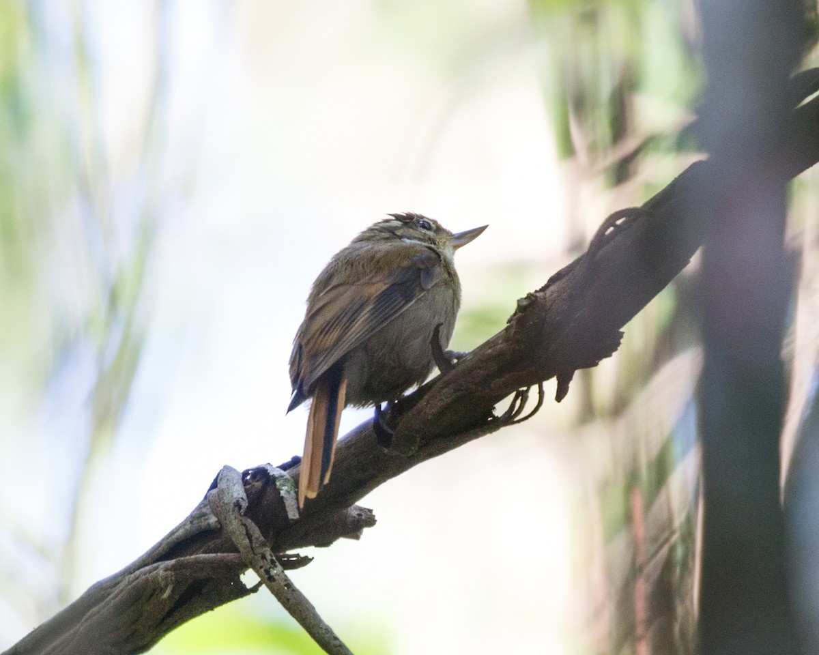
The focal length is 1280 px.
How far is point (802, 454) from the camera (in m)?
0.239
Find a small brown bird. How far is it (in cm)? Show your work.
Location: (371, 327)
Edges: (299, 506), (430, 218)
Size in pixels = √((430 - 299)² + (506 - 218)²) = 316 px
Real size ≈ 12.0 cm
Distance = focal length · real size / size in pixels = 1280 · 12.0 / 316 = 48.6 cm
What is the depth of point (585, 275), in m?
0.305
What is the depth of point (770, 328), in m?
0.237
